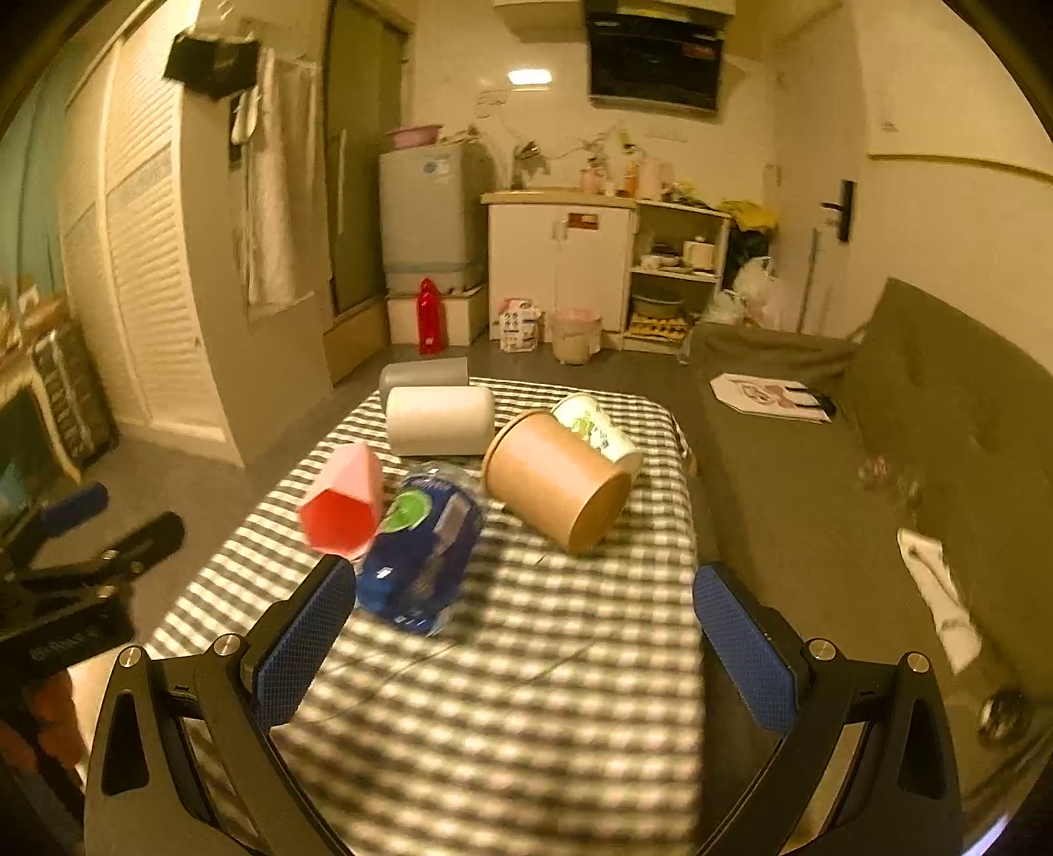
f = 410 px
- Working left-to-right across the frame, which of the pink hexagonal cup at <341, 509> and the brown cup at <539, 467> gets handled last, the brown cup at <539, 467> or the pink hexagonal cup at <341, 509>?
= the brown cup
- Which way could the brown cup at <539, 467> slide in the image and risk hitting the pink hexagonal cup at <341, 509>, left or right?
= left
